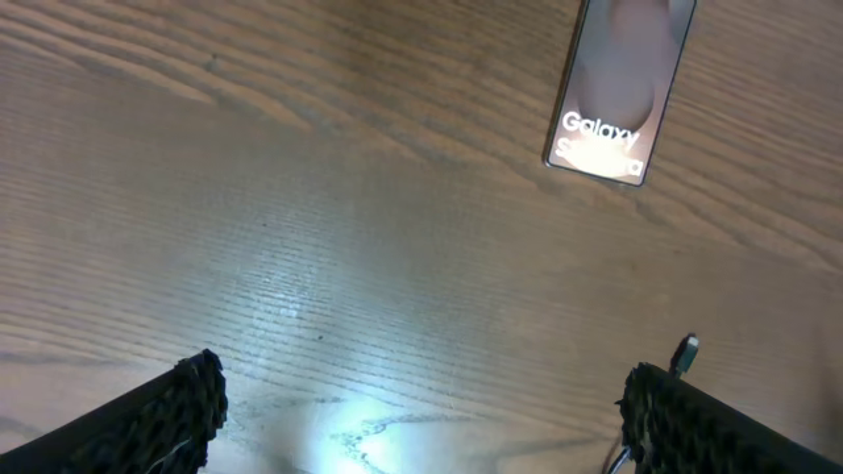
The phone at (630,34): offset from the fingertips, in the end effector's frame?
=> Right by 14.0cm, up by 6.9cm and forward by 24.8cm
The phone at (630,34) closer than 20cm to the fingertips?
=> Nope
